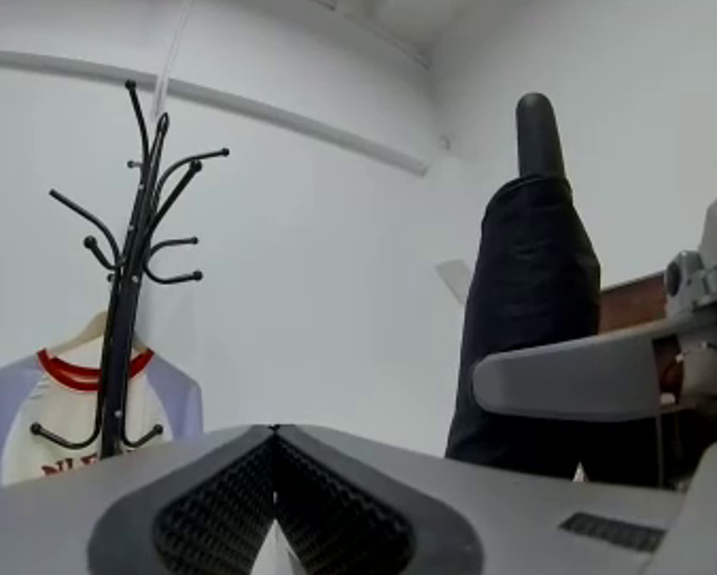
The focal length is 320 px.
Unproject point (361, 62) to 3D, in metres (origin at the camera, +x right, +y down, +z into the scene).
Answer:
(0.073, -1.218, 1.535)

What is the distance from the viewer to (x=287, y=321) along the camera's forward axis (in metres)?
1.047

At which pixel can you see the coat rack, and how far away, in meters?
(145, 259), 0.550 meters

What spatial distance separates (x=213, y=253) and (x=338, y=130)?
2.631 ft

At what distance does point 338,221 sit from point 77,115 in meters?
1.082

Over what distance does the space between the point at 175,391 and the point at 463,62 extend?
85.41 inches

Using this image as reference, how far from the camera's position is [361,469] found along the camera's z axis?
0.269 feet

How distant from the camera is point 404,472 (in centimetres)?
8.1

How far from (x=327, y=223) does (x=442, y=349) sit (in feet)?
2.437

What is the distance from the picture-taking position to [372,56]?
1.600 m

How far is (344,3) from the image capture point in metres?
1.562

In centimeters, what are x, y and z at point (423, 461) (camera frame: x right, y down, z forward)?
(2.0, 4.9, 8.7)

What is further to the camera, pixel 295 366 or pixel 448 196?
pixel 448 196

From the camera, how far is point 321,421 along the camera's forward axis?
1043 mm

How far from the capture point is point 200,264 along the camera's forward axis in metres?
0.914

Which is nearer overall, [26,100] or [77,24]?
[26,100]

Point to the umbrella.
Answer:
[527, 312]

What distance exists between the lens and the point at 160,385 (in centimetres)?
60.9

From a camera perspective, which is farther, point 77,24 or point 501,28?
point 501,28
